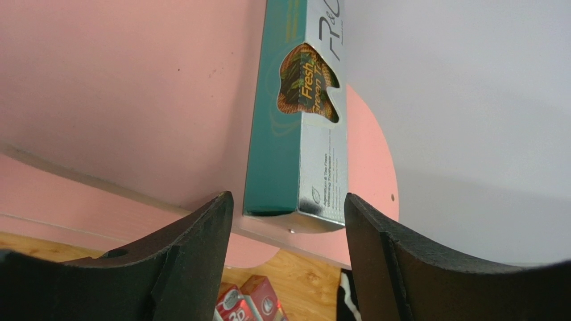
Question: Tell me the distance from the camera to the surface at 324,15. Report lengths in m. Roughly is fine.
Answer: The surface at 324,15 sits about 0.20 metres away.

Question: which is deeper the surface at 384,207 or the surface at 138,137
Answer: Probably the surface at 384,207.

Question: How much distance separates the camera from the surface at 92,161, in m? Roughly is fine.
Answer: Close to 0.11 metres.

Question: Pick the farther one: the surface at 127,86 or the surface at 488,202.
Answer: The surface at 488,202 lies farther out.

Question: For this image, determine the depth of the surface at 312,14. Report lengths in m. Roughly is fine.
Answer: 0.18 metres from the camera.

